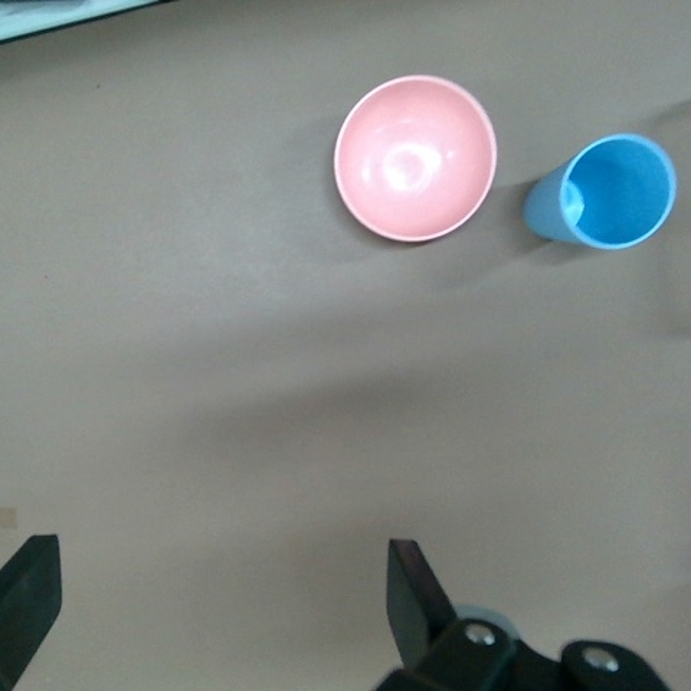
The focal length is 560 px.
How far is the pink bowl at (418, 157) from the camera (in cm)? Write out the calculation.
Real size: about 13.7 cm
Edges: (343, 122), (487, 194)
Size in the image = sqrt((487 - 343)^2 + (194 - 122)^2) = 161 px
Distance = focal length * real size / size in the image = 560 * 13.7 / 161 = 47.7 cm
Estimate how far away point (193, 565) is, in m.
0.588
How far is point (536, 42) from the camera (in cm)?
50.3
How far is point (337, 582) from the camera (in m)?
0.582
